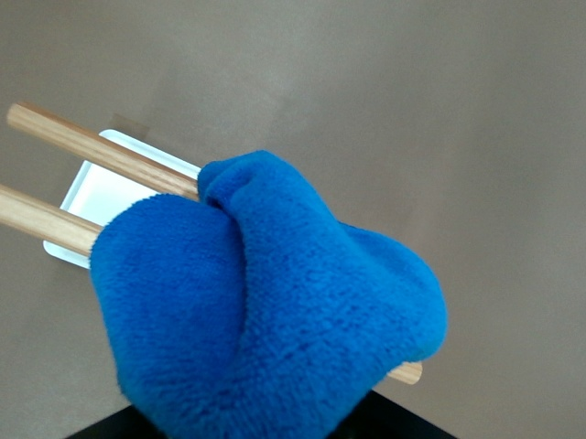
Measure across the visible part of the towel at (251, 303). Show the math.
True span ≈ 7.8 cm
Edges: (127, 399), (351, 226)
Apparent span = √((351 − 127)² + (399 − 226)²) = 283 px
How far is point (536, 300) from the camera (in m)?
0.35
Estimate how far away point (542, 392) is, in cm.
34.5
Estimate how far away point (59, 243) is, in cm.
15.0
